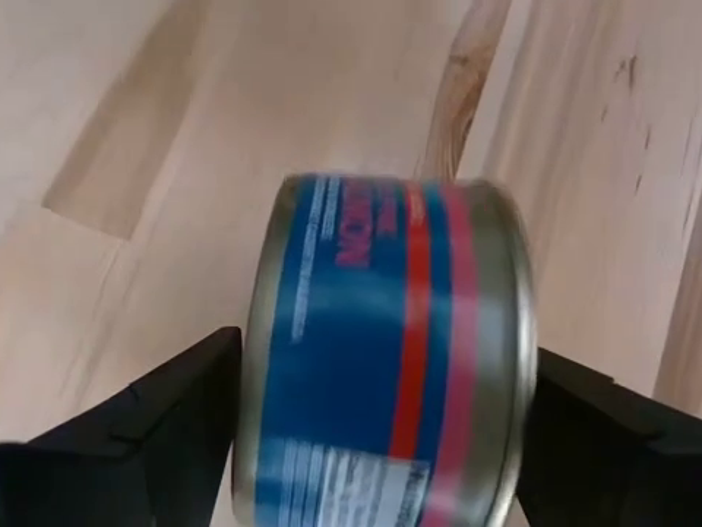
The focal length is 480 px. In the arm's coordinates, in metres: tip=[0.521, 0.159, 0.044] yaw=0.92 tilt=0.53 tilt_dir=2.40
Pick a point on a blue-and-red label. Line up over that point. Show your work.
Blue-and-red label: at (389, 350)
Going straight down, the gripper lands at: (364, 345)
Offset right in the image ≈ -0.002 m
Offset up in the image ≈ 0.000 m
Image right, in the arm's axes = (cos(yaw), sin(yaw)) = (cos(0.92), sin(0.92)) = (0.606, 0.796)
Image up, in the arm's axes = (-sin(yaw), cos(yaw)) = (-0.796, 0.606)
Move = offset right · image right + offset up · image up = -0.002 · (0.606, 0.796) + 0.000 · (-0.796, 0.606) = (-0.001, -0.002) m
New position = tip + move = (0.521, 0.159) + (-0.001, -0.002) = (0.520, 0.157) m
Length of the move = √((-0.001)² + (-0.002)²) = 0.002 m
Already lined up (within 0.02 m)? 0.002 < 0.02, so yes
